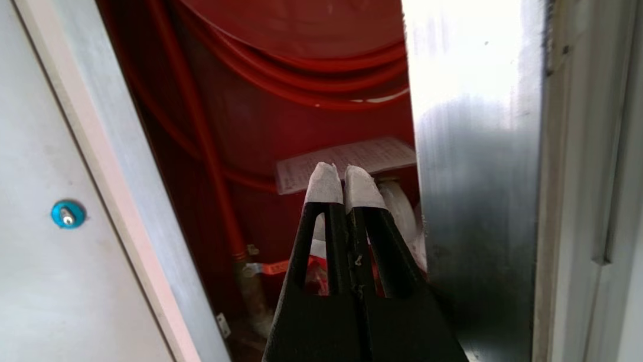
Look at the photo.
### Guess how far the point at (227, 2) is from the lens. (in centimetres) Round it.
~42 centimetres.

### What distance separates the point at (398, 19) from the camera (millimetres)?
~450 millimetres.

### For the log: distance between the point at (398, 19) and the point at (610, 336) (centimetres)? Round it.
~66 centimetres.

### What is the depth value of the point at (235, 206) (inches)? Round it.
~25 inches.

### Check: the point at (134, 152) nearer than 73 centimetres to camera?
Yes.

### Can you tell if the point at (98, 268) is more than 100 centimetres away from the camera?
No.

